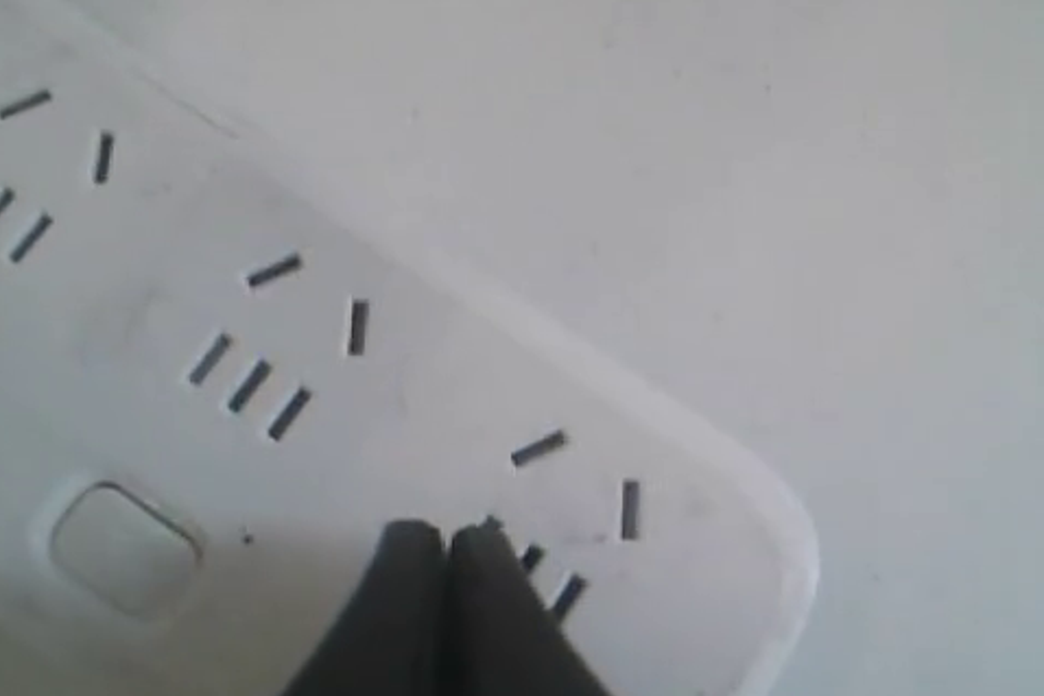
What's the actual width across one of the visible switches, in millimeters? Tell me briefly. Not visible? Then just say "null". 14 mm
